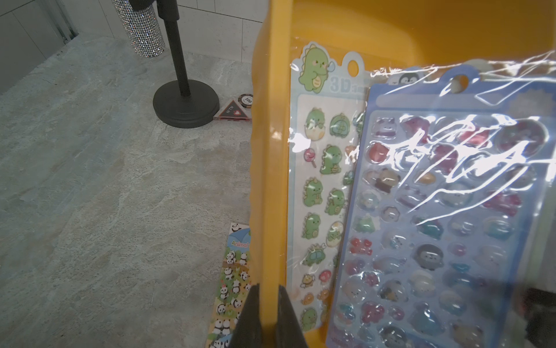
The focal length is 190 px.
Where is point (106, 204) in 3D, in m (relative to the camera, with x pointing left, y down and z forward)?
(0.202, 0.027, 0.238)

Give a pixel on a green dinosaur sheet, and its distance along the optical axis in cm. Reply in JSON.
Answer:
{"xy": [318, 181], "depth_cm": 13.1}

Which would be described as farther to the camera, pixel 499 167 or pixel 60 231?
pixel 60 231

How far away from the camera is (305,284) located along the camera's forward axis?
14.7cm

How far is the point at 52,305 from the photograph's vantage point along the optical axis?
182 millimetres

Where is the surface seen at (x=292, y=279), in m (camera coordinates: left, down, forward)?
(-0.015, 0.068, 0.143)

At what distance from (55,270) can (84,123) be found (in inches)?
8.03

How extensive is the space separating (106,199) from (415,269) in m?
0.322

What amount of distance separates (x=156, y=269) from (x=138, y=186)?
0.350ft

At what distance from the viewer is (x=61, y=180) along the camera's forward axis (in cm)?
24.6

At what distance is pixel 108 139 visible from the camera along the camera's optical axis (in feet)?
0.943

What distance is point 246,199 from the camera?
0.267m

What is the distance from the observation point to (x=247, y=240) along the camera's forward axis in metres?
0.238

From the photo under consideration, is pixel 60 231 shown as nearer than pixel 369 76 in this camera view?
No

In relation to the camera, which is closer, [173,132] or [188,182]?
[188,182]

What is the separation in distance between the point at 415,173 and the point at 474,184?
0.030 meters

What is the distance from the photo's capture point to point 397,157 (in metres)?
0.117

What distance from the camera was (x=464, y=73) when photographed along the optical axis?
10.4cm
